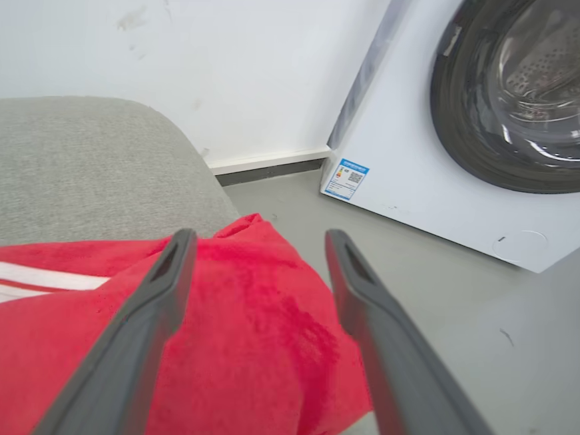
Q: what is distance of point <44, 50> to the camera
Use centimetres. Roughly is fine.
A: approx. 40 centimeters
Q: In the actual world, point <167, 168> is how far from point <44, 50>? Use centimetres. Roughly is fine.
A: approx. 31 centimeters
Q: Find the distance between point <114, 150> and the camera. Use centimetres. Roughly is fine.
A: approx. 27 centimeters
